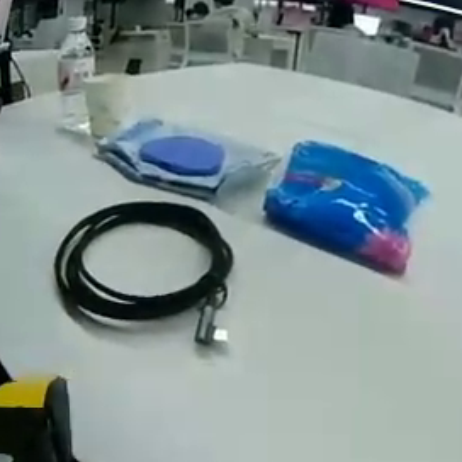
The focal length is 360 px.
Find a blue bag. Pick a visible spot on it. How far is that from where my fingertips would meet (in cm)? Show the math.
Where the fingertips would meet: at (302, 370), depth ≈ 12.8 cm
Blue bag: at (347, 204), depth ≈ 29.1 cm
Ahead = object depth - fingertip depth = 29.1 - 12.8 = 16.3 cm
Right of the fingertips ≈ 5.0 cm
Down from the fingertips ≈ -7.0 cm
Total distance = √(ahead² + right² + down²) = √(16.3² + 5.0² + (-7.0)²) = 18.4 cm
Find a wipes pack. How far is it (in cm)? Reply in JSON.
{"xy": [179, 157], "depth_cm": 39.0}
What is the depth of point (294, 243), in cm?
29.7
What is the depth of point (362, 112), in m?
0.731
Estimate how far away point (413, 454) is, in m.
0.147
